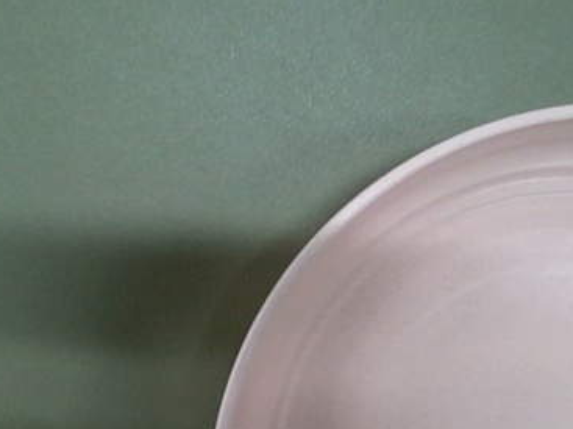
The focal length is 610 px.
How far off is the pale pink plate at (503, 384) from whoever took this picture?
17 centimeters
Estimate the camera's range to the spot at (256, 0).
16 centimeters
Give the depth of the spot at (387, 206) relative to the camera.
15 centimeters
